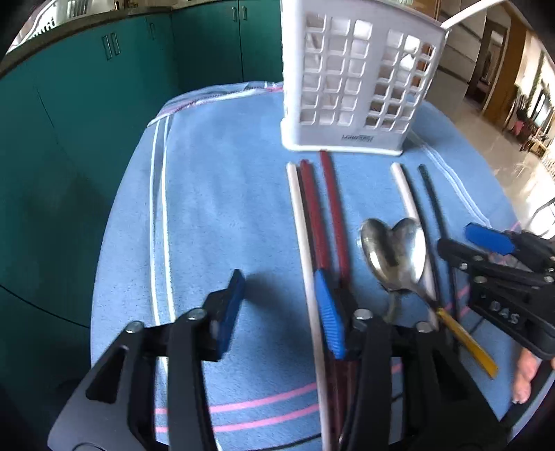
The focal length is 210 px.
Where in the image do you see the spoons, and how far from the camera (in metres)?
[395,253], 0.125 metres

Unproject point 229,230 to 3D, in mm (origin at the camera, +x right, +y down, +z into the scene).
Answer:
(-35, 7, 154)

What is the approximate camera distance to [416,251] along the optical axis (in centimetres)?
12.6

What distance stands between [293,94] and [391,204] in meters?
0.127

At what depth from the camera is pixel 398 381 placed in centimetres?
9.1

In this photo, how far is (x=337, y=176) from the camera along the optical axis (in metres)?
0.185

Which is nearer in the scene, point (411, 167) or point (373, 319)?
point (373, 319)

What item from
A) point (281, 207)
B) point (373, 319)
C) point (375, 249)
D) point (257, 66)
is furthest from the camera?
point (257, 66)

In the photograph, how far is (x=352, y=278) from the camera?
0.438 feet

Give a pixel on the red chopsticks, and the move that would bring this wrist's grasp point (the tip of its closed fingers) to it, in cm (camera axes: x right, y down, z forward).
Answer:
(315, 222), offset (2.9, -3.4, 2.7)

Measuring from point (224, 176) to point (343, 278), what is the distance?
0.129 m

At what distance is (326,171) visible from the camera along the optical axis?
185 mm

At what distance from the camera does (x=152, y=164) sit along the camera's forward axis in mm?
194

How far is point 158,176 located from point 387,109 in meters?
0.229

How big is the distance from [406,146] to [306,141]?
0.132 m

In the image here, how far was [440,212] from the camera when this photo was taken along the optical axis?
165mm

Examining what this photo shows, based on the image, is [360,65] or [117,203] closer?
[360,65]

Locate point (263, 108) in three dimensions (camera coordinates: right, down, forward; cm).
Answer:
(-1.8, -14.5, 24.9)

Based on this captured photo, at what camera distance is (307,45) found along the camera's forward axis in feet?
0.381
